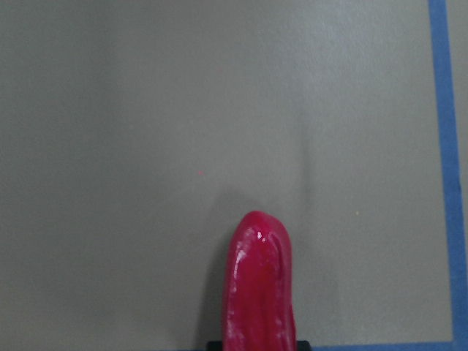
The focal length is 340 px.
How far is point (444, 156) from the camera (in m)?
0.177
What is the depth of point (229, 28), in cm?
17.7
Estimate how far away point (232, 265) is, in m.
0.148
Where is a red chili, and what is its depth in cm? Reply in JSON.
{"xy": [257, 303], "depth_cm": 14.2}
